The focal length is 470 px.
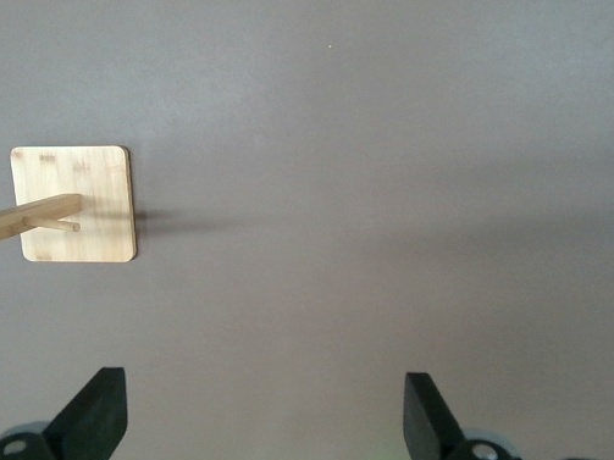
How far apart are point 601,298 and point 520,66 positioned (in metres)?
0.329

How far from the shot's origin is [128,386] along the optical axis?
0.700 metres

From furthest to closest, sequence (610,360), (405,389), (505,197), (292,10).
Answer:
(610,360) → (505,197) → (292,10) → (405,389)

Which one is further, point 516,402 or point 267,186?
point 516,402

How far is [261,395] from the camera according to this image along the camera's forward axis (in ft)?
2.280

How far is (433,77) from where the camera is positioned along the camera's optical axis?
0.592 meters

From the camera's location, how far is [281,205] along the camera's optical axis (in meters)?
0.633

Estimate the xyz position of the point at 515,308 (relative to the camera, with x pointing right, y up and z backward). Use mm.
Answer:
(285, -106, -653)

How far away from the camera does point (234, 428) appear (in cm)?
70.8

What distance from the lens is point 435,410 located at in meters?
0.126

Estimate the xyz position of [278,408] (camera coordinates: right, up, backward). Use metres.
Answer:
(-0.041, -0.262, -0.698)

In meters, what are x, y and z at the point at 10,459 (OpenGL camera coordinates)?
(-0.065, -0.050, -0.102)

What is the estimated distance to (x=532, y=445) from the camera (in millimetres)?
696

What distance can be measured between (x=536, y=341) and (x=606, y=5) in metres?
0.437

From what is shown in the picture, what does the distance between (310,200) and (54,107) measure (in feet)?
1.192

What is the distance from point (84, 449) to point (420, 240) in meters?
0.557

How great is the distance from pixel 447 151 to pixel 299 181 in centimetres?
19.4

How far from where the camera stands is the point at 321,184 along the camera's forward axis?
2.053ft

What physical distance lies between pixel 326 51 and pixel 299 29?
4.3cm

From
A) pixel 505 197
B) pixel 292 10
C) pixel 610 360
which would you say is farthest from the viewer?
pixel 610 360

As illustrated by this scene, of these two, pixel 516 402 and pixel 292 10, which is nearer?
pixel 292 10

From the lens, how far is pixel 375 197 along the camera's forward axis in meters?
0.627

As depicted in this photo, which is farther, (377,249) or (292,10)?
(377,249)
